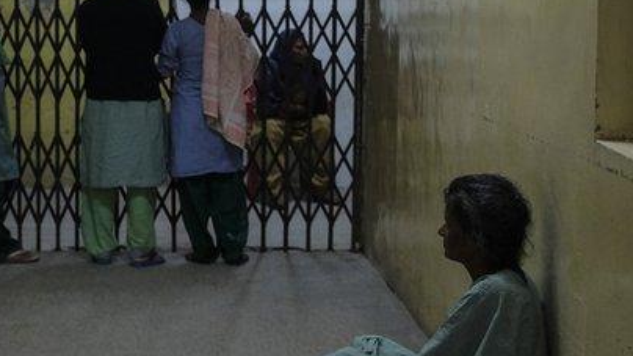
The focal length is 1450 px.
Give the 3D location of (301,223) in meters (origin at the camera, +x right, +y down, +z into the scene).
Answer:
(-0.10, 0.30, 9.71)

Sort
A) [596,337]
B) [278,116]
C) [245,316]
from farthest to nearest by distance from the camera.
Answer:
1. [278,116]
2. [245,316]
3. [596,337]

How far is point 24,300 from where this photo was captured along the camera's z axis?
6.53 metres

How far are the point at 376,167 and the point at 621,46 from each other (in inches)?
172

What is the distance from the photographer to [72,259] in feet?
25.2

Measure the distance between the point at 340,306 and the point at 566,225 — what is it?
10.1 feet

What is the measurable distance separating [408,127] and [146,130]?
1600mm

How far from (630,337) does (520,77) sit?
50.5 inches

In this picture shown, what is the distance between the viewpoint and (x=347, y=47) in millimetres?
11261

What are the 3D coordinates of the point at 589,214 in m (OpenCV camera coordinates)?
(0.62, 0.08, 3.41)

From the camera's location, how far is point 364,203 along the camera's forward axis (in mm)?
8202

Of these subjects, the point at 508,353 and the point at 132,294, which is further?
the point at 132,294

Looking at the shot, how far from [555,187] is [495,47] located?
0.92 m

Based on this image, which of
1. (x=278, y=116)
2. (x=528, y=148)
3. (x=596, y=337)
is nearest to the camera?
(x=596, y=337)

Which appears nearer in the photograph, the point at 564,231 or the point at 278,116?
the point at 564,231

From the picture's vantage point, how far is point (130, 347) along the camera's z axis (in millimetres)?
5674

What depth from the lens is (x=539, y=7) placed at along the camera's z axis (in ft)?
13.0

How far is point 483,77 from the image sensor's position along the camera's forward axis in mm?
4759

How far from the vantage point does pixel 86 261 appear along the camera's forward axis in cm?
763

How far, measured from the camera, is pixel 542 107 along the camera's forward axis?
3.90 m

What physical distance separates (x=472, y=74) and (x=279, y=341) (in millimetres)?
1518

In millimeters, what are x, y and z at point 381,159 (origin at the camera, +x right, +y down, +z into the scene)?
(328, -95, 7515)
